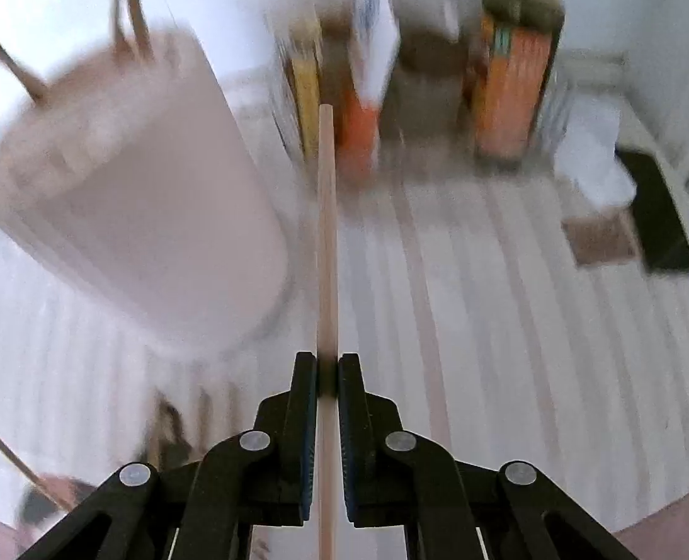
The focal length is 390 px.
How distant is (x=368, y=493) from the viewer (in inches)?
2.73

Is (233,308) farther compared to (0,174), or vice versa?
(233,308)

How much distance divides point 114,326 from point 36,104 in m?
0.218

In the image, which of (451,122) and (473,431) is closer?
(473,431)

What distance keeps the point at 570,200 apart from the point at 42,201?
39.9 centimetres

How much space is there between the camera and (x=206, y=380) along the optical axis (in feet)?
0.943

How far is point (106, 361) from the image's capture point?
0.301m

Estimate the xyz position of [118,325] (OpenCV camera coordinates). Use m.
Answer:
(-0.209, 0.045, 0.315)

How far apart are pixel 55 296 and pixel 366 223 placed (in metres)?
0.341

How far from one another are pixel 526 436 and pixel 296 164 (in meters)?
0.314

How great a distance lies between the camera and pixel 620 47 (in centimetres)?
34.4

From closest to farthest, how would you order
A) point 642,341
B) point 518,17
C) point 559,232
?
point 518,17 < point 642,341 < point 559,232

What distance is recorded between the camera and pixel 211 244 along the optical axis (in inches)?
8.06

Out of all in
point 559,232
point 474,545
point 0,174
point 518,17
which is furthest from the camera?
point 559,232

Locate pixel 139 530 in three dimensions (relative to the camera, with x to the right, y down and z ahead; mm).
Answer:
(-35, 45, 51)

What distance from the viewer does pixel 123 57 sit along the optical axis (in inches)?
6.44

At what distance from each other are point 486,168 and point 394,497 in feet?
1.082

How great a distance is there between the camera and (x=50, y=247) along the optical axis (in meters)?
0.139

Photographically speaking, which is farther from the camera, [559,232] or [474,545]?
[559,232]

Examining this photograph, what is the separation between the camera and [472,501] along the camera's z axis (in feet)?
0.214

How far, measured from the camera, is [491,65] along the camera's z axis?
249 mm

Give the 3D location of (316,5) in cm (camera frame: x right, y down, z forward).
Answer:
(-2.1, -22.9, 26.6)

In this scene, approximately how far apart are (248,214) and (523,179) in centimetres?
26.0
